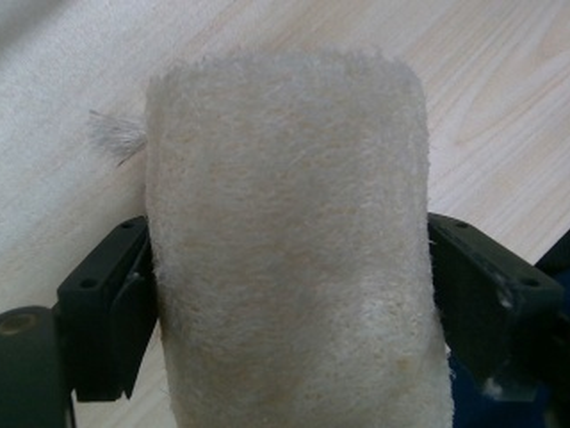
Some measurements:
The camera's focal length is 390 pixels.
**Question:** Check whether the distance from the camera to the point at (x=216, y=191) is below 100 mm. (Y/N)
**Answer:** Y

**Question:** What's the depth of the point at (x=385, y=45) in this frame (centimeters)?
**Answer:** 12.4 cm

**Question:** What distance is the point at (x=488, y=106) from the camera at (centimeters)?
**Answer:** 14.4 cm

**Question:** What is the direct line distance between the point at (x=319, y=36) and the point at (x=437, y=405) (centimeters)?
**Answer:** 10.0 cm

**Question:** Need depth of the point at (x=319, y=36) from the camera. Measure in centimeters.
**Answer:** 11.6 cm

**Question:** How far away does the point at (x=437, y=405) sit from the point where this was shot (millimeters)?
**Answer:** 78 mm

